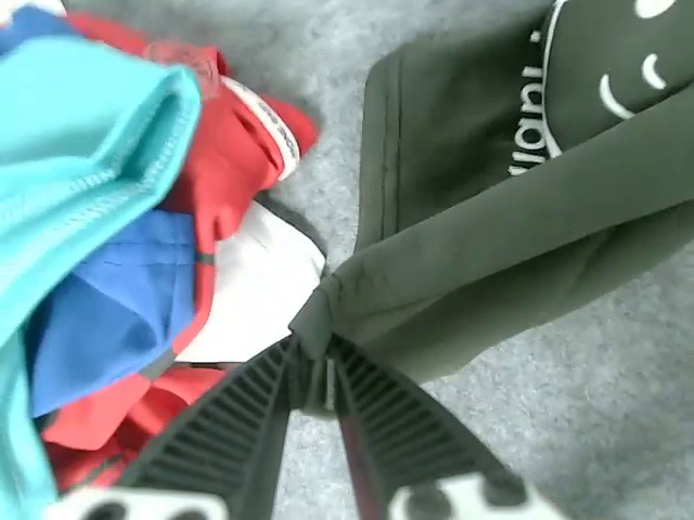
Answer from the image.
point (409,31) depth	214 millimeters
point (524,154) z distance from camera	201 millimeters
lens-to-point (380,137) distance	208 millimeters
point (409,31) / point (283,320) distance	138 millimeters
